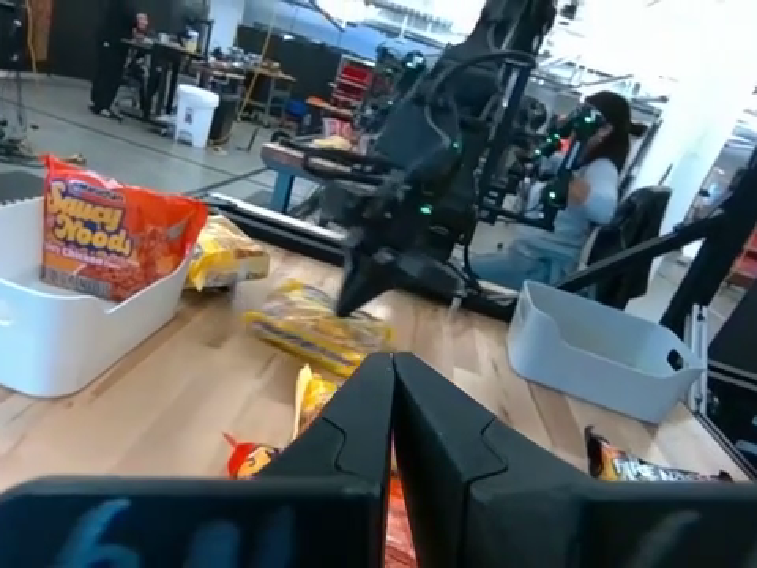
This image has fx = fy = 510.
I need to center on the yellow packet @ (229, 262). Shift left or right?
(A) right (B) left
(B) left
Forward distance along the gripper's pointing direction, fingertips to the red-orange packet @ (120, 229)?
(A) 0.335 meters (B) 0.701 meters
(A) 0.335 meters
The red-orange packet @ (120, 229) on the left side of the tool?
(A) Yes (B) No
(A) Yes
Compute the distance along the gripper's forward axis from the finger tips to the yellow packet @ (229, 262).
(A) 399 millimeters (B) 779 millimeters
(A) 399 millimeters
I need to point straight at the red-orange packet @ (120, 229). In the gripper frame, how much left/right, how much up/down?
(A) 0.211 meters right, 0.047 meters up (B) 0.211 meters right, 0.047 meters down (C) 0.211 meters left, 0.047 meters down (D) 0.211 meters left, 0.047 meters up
(C) 0.211 meters left, 0.047 meters down
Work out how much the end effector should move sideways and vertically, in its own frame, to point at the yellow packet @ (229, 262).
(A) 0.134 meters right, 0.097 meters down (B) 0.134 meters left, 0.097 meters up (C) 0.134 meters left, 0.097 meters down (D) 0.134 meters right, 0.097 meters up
(C) 0.134 meters left, 0.097 meters down
